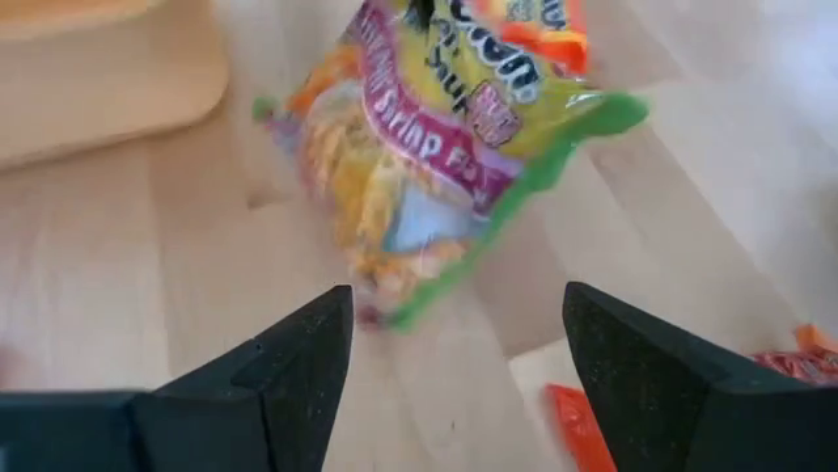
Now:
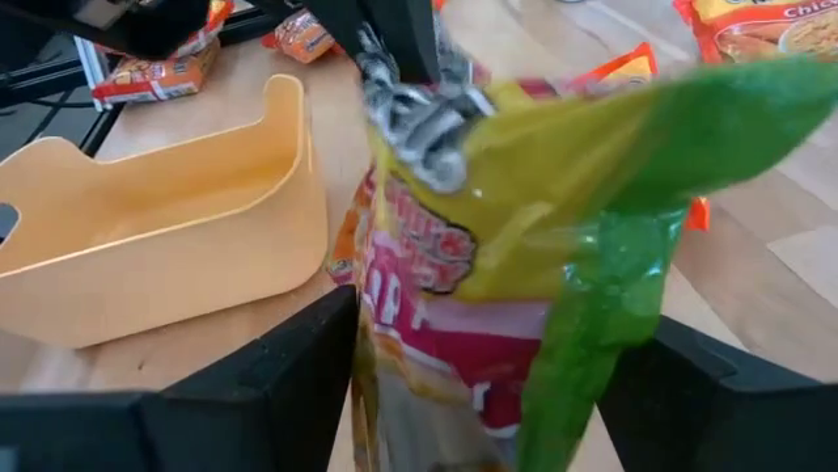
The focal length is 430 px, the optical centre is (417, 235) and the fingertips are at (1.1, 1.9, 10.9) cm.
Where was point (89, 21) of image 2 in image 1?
out of view
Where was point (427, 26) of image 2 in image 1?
out of view
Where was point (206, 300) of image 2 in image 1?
[88, 129]
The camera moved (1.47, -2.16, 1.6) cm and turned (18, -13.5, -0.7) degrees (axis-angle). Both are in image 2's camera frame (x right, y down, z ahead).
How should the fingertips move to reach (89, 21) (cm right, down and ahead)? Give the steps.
In image 1: out of view, so can't triangulate
Depth by eye ≈ 13.2 cm
Right of the camera = (x - centre x) · depth / focal length = (89 - 417) · 13.2 / 430 = -10.1 cm
Down from the camera = (y - centre y) · depth / focal length = (21 - 235) · 13.2 / 430 = -6.6 cm
Offset = (right, down, depth) - fingertips = (-10.1, -6.6, 13.2) - (1.1, 1.9, 10.9) = (-11.2, -8.5, 2.3) cm
Would the fingertips close on that exact spot? no
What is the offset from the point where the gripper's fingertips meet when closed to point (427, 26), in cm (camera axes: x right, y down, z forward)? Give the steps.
In image 1: out of view, so can't triangulate
Depth by eye ≈ 9.8 cm
Right of the camera = (x - centre x) · depth / focal length = (427 - 417) · 9.8 / 430 = 0.2 cm
Down from the camera = (y - centre y) · depth / focal length = (26 - 235) · 9.8 / 430 = -4.8 cm
Offset = (right, down, depth) - fingertips = (0.2, -4.8, 9.8) - (1.1, 1.9, 10.9) = (-0.9, -6.7, -1.1) cm
Would the fingertips close on that exact spot? no
